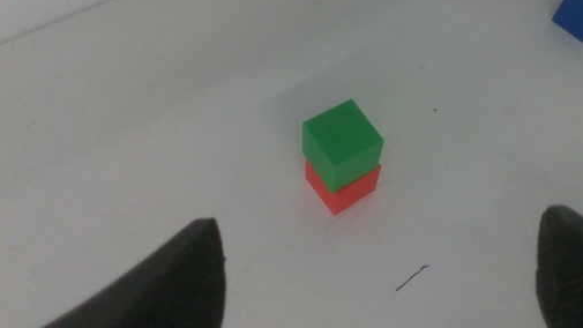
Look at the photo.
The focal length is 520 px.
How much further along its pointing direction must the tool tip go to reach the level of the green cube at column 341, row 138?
Approx. 30.4 centimetres
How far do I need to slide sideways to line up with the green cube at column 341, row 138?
2.6 centimetres to the left
